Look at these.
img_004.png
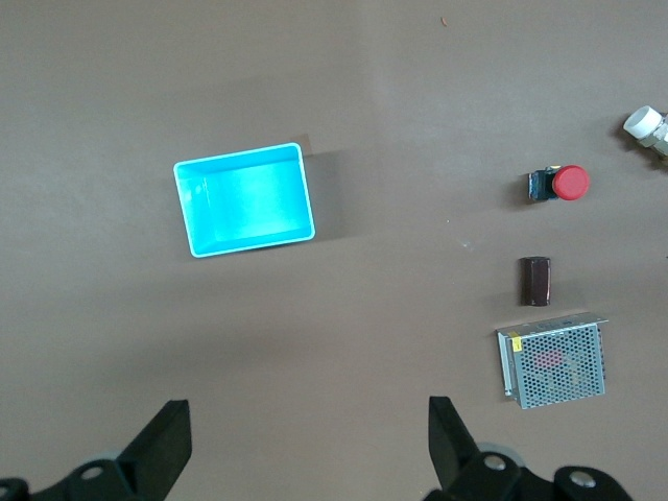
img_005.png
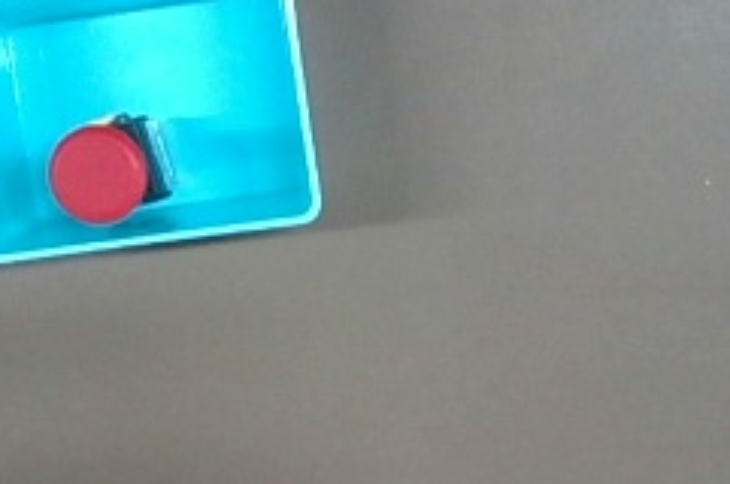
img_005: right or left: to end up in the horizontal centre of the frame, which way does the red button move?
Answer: Right
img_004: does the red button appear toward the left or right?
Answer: Right
